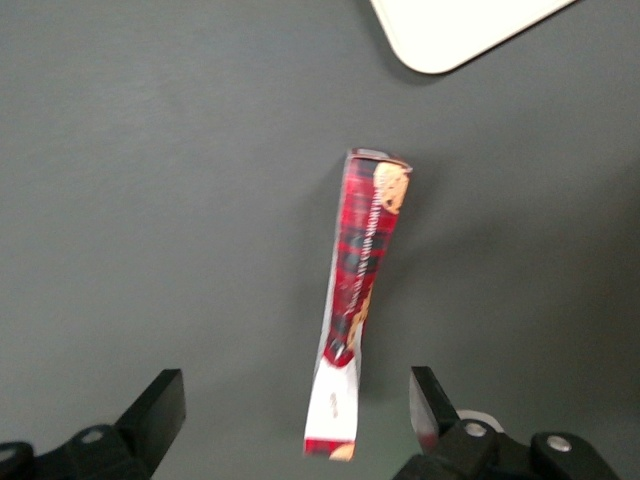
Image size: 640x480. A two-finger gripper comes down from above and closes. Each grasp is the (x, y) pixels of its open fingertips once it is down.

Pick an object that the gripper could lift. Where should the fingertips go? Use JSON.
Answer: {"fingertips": [[312, 307], [376, 315]]}

